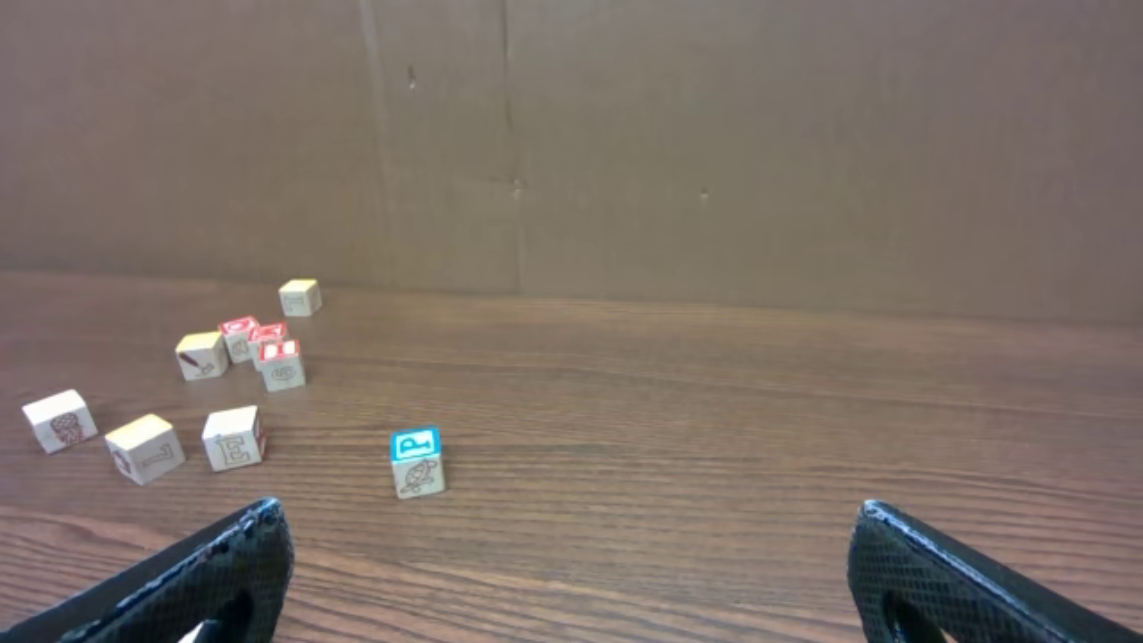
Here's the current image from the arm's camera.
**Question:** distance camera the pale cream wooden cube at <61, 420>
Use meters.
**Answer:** 0.411 m or so.

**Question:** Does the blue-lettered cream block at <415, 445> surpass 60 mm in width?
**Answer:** No

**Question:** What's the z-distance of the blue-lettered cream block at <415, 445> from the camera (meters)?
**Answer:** Somewhere near 0.366 m.

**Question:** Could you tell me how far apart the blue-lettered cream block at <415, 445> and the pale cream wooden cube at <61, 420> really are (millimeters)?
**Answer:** Estimated: 270 mm.

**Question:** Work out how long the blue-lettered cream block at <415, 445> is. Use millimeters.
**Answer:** Best guess, 43 mm.

